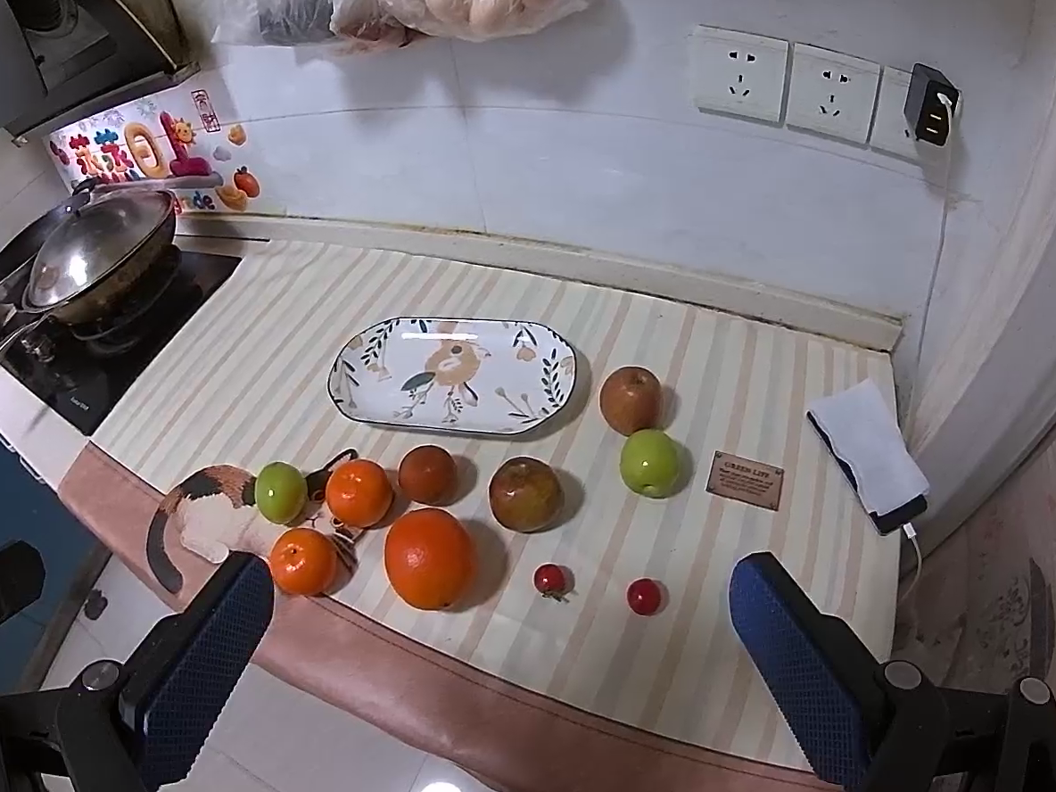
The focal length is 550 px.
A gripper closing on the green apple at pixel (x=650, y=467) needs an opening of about 0.055m.
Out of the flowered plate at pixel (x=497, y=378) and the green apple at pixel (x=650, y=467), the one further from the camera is the flowered plate.
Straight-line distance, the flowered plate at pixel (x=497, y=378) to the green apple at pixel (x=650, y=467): 0.208m.
